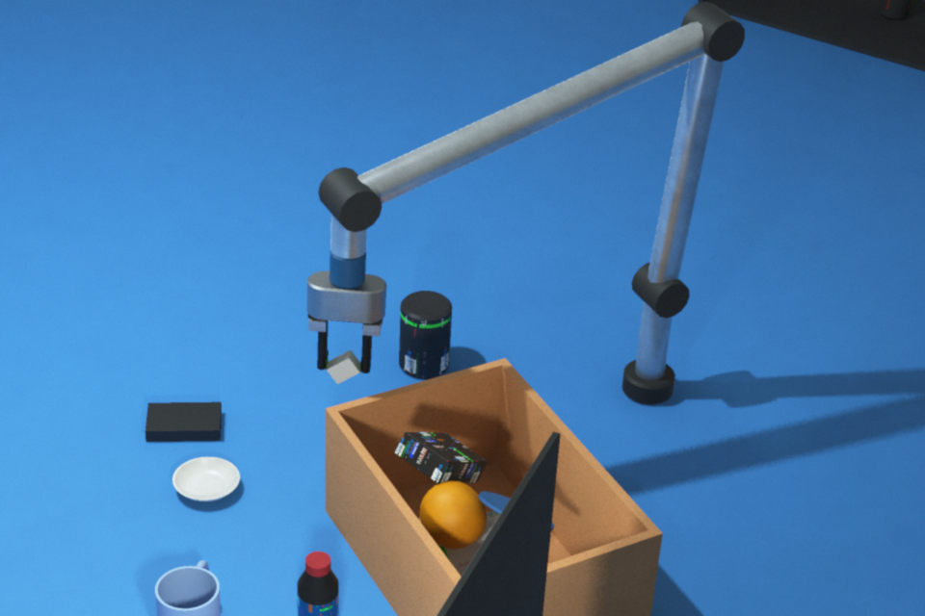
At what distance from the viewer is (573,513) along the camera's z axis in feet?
7.461

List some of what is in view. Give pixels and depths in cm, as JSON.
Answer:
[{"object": "block", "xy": [343, 367], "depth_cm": 229.0}, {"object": "box", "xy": [183, 422], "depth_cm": 247.2}]

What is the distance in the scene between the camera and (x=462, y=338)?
2699mm

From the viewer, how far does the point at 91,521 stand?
2.328m

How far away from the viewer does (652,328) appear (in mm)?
2525

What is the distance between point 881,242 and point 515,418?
91.2 centimetres

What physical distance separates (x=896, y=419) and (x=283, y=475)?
34.71 inches

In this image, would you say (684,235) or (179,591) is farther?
(684,235)

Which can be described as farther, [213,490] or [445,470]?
[213,490]

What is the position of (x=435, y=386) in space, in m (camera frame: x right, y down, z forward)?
(-0.035, 0.101, 2.324)

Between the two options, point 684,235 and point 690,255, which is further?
point 690,255

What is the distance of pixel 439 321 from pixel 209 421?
353 millimetres

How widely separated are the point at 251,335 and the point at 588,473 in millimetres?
683

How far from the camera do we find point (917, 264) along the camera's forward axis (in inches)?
115.26

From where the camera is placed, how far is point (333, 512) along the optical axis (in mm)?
2335

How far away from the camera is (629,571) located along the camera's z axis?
211.1cm

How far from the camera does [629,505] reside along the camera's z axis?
2141 millimetres

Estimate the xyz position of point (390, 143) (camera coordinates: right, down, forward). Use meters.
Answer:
(-0.127, -0.290, 3.175)
